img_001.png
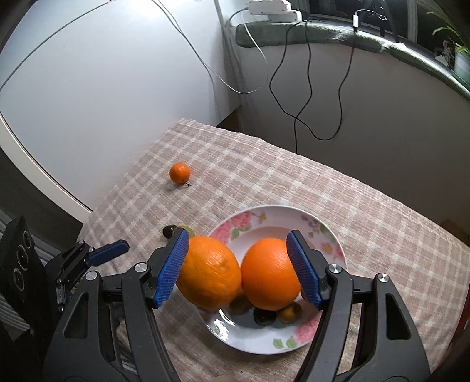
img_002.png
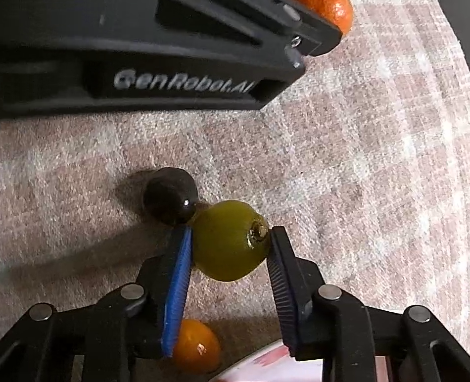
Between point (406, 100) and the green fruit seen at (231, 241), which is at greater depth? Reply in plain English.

The more distant is point (406, 100).

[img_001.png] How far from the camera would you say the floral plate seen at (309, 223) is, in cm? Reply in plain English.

The camera is 20.2 centimetres from the floral plate seen at (309, 223).

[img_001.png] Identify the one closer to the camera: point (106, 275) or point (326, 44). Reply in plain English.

Point (106, 275) is the nearer one.

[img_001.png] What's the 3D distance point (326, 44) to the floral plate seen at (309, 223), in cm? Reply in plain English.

That's roughly 40.9 centimetres.

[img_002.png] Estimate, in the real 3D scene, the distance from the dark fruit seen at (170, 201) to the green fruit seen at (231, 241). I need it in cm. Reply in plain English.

Straight line: 2.9 centimetres.

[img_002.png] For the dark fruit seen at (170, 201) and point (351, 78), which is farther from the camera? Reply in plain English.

Point (351, 78) is more distant.

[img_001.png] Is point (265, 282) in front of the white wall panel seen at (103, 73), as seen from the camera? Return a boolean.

True

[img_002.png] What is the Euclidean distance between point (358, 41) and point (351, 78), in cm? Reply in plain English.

About 2.6 centimetres apart.

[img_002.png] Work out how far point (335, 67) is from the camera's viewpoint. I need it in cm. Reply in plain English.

14.8 centimetres.

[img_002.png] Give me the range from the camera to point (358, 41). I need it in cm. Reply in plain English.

14.9 centimetres, roughly.

